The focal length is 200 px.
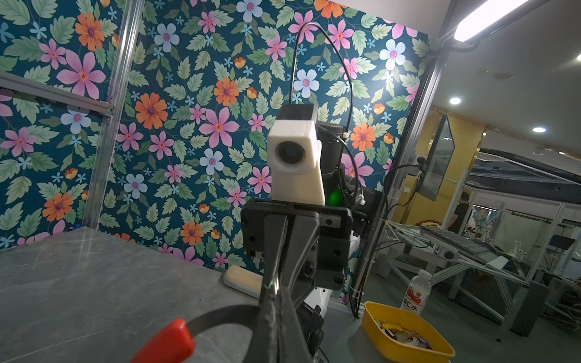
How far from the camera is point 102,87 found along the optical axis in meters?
0.666

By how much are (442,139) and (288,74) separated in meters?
0.503

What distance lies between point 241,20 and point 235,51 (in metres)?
0.093

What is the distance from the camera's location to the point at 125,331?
1.389 feet

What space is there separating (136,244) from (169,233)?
0.137 m

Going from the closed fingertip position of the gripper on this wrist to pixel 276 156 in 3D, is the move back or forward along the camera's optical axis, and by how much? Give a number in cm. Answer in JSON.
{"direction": "forward", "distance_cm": 6.1}

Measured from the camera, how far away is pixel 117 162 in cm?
75.0

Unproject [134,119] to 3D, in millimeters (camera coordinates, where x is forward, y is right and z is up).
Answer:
(730, -520, 216)

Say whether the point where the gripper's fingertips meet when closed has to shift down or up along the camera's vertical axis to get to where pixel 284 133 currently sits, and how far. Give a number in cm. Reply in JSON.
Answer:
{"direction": "up", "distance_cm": 8.4}

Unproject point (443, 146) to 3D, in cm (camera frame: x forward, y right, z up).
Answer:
(60.5, 49.4, 10.4)

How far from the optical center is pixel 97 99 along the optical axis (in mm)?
664

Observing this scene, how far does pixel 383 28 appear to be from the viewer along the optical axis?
0.665 m

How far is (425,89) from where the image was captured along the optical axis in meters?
0.665

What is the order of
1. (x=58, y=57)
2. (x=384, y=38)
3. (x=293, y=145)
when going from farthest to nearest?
(x=384, y=38)
(x=58, y=57)
(x=293, y=145)

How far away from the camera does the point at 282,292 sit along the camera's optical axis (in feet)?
0.287

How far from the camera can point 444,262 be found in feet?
2.195

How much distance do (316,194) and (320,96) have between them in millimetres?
589

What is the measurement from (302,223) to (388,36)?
776mm

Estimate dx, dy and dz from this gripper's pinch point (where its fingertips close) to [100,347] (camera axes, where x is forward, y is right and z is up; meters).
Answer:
(0.288, -0.335, -0.239)

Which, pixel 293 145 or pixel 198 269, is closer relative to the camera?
pixel 293 145

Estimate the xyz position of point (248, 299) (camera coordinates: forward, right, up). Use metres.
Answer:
(0.629, -0.094, -0.335)

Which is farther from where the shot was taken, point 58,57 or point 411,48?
point 411,48

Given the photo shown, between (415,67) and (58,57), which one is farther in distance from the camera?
(415,67)

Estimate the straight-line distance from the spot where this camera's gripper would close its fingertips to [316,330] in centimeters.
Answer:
39.6

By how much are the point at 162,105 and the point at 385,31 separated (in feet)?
2.602

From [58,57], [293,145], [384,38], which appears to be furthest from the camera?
[384,38]

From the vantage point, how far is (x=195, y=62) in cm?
69.8
